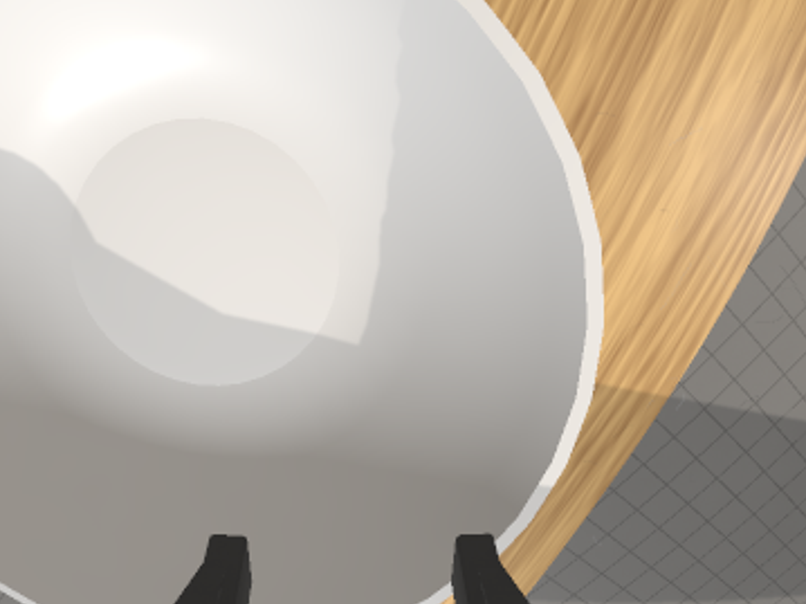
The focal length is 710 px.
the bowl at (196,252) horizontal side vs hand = left
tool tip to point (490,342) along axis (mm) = 42
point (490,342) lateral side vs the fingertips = right
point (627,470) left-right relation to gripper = right
